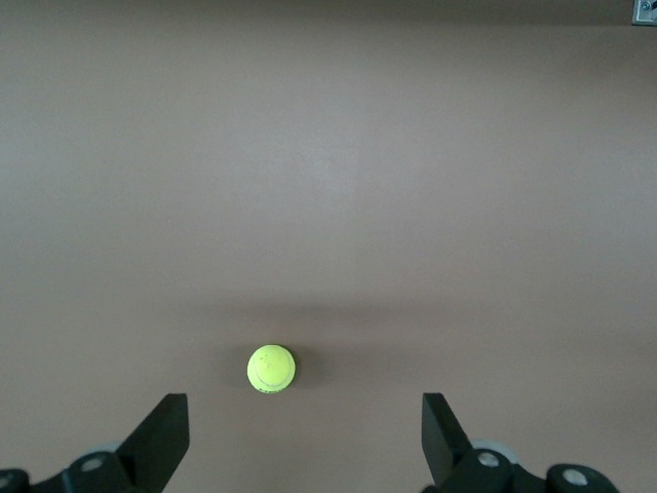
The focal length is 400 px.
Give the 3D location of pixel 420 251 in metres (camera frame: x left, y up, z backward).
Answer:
(-0.129, 0.000, -0.580)

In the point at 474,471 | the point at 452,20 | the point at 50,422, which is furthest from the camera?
the point at 50,422

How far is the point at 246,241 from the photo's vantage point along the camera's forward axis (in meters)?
0.58

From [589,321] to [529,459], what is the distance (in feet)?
0.75

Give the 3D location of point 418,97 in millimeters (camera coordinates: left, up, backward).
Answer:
(-123, 219, -564)

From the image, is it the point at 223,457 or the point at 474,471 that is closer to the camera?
the point at 474,471

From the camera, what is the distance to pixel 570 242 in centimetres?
58.1

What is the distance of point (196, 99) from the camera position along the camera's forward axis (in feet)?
1.84

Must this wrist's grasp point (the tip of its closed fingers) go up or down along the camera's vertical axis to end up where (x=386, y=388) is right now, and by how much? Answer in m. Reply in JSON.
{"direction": "down", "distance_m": 0.144}

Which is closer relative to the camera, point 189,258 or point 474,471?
point 474,471

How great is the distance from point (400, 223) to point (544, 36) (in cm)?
33.3

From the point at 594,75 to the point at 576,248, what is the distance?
0.25m

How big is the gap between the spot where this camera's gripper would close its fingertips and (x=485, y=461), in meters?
0.08

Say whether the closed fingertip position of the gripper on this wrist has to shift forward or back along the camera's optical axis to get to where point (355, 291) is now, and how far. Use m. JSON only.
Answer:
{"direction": "forward", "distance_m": 0.419}

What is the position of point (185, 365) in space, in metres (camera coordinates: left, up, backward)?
(0.218, -0.170, -0.590)

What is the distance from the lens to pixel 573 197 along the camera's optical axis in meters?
0.58

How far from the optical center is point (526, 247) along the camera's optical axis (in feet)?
1.91

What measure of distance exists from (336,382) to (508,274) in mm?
301

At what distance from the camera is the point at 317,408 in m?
0.60

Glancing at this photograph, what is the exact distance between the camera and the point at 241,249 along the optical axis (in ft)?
1.90

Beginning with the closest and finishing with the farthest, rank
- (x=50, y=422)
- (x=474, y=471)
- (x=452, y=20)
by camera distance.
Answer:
(x=474, y=471), (x=452, y=20), (x=50, y=422)

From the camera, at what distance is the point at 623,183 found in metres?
0.57

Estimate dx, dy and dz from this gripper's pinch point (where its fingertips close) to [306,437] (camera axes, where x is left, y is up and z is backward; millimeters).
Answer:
(28, -219, -434)

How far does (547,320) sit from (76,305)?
699 millimetres

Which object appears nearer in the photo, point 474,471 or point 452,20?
point 474,471

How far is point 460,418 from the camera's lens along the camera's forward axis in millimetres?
596

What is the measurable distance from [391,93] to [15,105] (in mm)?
534
